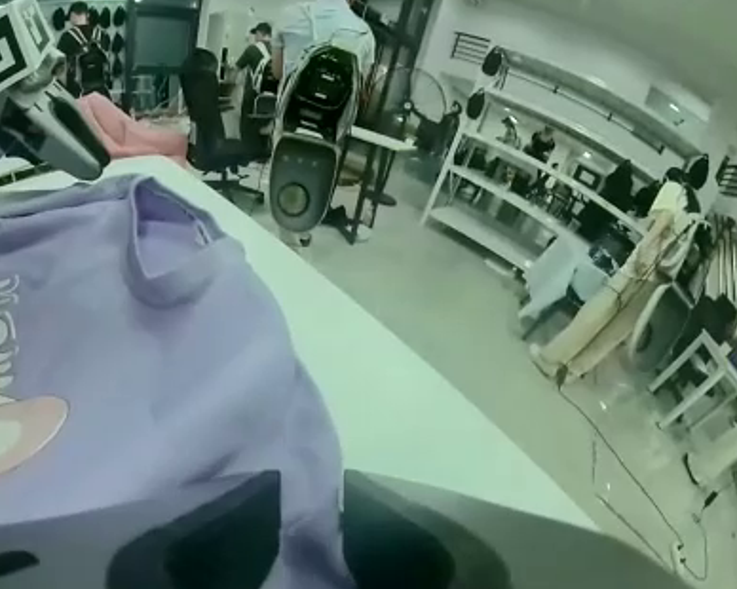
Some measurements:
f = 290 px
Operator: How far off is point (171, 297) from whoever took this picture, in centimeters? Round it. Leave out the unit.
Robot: 14
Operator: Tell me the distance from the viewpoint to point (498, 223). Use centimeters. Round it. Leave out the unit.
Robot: 344
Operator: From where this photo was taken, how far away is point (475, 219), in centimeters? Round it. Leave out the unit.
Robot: 322
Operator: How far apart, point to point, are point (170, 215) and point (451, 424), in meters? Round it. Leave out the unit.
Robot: 0.27
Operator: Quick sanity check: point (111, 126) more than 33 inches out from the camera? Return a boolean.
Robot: true
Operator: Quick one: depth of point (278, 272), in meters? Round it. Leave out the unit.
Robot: 0.24
